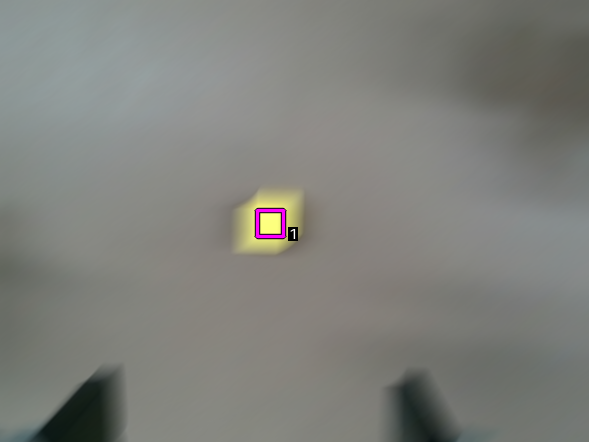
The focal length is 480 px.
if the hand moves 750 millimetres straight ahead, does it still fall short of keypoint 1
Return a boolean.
False
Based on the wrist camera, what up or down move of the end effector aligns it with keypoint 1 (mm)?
up by 15
